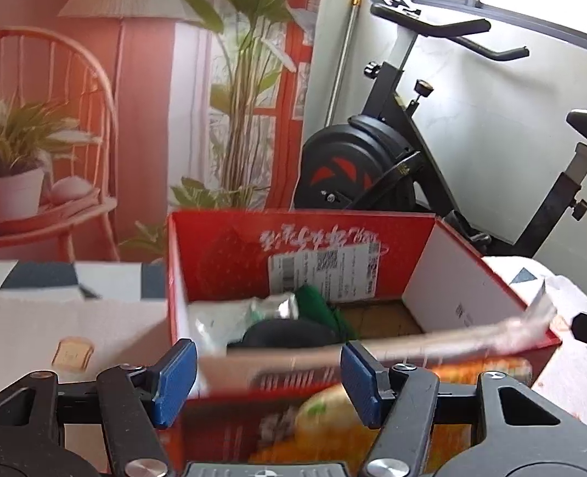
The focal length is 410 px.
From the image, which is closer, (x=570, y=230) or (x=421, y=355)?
(x=421, y=355)

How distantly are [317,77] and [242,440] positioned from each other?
4.734 ft

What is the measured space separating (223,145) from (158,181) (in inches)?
6.75

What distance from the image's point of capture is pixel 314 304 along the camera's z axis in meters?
0.416

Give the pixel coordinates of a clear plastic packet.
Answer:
(231, 320)

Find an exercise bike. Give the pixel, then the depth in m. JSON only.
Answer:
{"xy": [412, 155], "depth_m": 1.126}

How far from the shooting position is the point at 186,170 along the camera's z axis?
2.834 feet

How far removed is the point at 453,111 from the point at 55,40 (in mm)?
1216

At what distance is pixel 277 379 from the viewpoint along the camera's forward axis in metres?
0.217

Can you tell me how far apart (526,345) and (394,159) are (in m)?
0.967

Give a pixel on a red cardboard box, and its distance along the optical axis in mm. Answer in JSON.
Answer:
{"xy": [461, 260], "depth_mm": 430}

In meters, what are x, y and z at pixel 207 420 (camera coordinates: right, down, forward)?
(-0.048, 0.103, 0.211)

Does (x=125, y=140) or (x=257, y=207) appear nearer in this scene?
(x=125, y=140)

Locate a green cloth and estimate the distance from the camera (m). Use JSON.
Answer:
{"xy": [319, 306], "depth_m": 0.416}

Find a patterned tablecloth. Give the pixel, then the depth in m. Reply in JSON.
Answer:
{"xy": [17, 342], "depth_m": 0.359}

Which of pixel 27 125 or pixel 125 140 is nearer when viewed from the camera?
pixel 27 125

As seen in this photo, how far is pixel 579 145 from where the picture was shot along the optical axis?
794 mm

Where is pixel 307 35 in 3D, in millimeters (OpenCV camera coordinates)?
(40, -501, 925)

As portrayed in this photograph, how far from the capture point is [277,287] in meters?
0.459

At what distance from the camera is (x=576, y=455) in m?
0.053

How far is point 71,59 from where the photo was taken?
57.9 cm

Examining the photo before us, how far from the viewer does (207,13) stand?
72.0 cm
